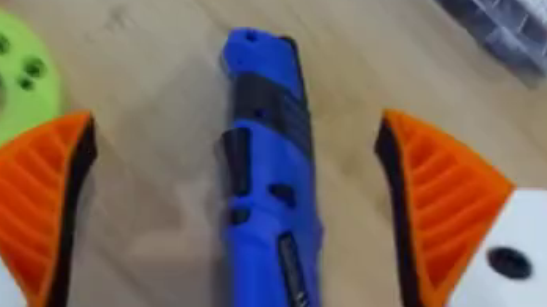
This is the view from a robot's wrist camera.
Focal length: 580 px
Depth of the spot at (x=170, y=189) from the viewer, in mm? Answer in JSON.
=> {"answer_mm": 297}
What depth does the camera see the spot at (x=341, y=282) at, in mm? Answer in JSON.
=> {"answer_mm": 331}
Tell me how far into the scene the spot at (x=535, y=106) sits, measured from the camera. (in mm) Answer in JSON.
=> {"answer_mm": 413}
